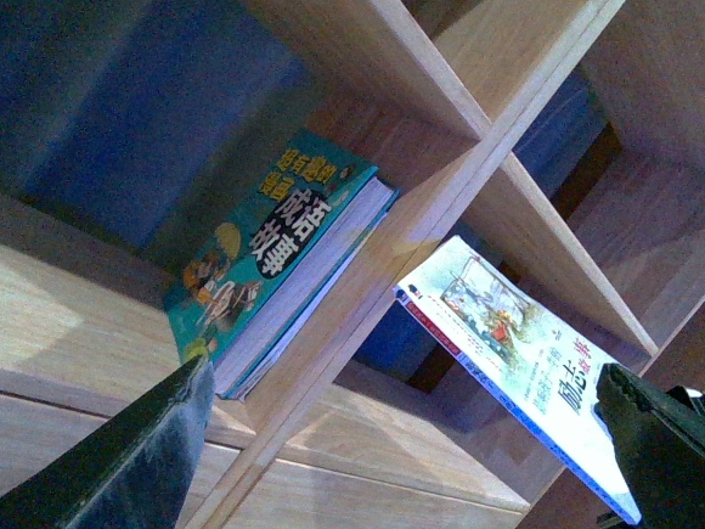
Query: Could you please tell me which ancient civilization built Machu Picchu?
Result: The Inca
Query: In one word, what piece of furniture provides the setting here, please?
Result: Bookshelf
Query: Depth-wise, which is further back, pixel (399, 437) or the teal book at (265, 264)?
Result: pixel (399, 437)
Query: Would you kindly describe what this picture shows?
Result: A tilted view of a wooden shelf unit shows a teal book with Chinese lettering standing in one compartment and a white illustrated book near a dark gripper finger on the right.
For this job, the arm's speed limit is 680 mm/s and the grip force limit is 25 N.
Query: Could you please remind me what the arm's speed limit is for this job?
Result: 680 mm/s
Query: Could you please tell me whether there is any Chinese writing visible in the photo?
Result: Yes, there is.
